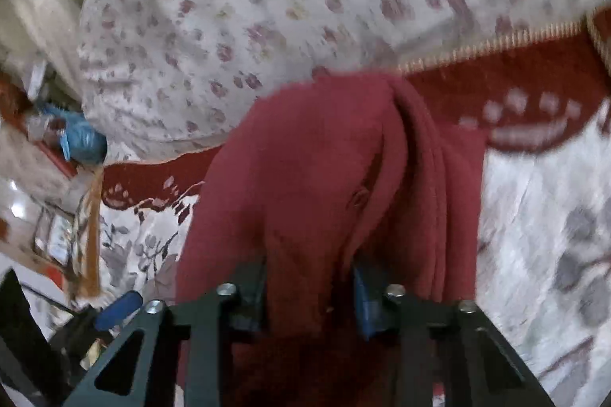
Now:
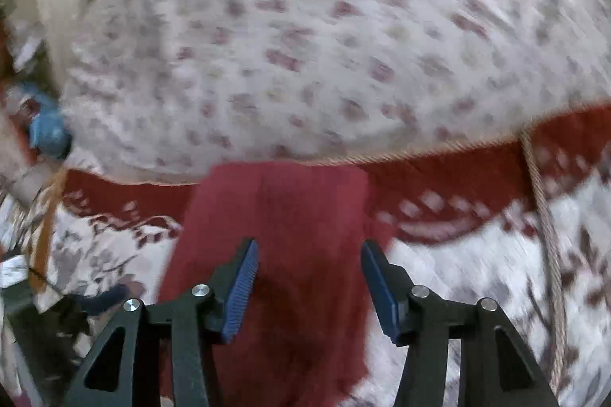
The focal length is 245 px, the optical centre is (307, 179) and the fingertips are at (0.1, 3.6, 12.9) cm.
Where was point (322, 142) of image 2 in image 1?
[366, 51]
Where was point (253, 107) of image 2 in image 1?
[275, 33]
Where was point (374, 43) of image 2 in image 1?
out of view
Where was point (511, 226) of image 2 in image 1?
[607, 128]
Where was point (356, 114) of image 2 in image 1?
[398, 10]
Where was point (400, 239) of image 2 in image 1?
[496, 149]
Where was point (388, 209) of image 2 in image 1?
[471, 114]
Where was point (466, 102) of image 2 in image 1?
out of view
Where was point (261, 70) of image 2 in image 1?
out of view
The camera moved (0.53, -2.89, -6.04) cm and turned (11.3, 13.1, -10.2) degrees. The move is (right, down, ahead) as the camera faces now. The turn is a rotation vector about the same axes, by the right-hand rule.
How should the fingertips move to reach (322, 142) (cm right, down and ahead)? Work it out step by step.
In image 1: (366, 51)
Lens distortion: too large to triangulate
Depth ≈ 32.1 cm
Right of the camera = (x - centre x) × depth / focal length = (322 - 307) × 32.1 / 245 = 2.0 cm
Down from the camera = (y - centre y) × depth / focal length = (142 - 179) × 32.1 / 245 = -4.8 cm
Offset = (right, down, depth) - fingertips = (2.0, -4.8, 32.1) - (0.1, 3.6, 12.9) = (1.9, -8.4, 19.2) cm
Would the fingertips close on that exact spot? no
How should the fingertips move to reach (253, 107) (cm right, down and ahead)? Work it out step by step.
In image 1: (275, 33)
Lens distortion: too large to triangulate
Depth ≈ 32.7 cm
Right of the camera ≈ -7.6 cm
Down from the camera ≈ -10.1 cm
Offset = (right, down, depth) - fingertips = (-7.6, -10.1, 32.7) - (0.1, 3.6, 12.9) = (-7.7, -13.7, 19.8) cm
Would the fingertips close on that exact spot? no
